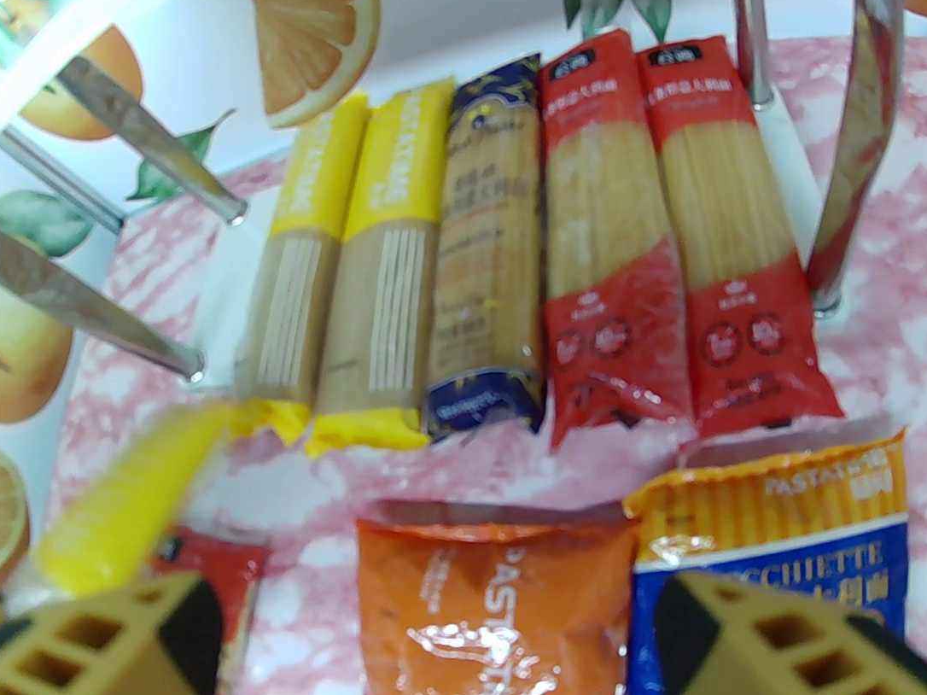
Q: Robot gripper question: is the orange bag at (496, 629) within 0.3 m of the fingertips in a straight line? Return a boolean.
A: True
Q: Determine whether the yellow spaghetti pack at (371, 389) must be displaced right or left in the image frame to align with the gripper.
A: Right
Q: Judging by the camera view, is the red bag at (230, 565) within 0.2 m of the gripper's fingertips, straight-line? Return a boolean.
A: False
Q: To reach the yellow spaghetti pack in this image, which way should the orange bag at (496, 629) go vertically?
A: Up
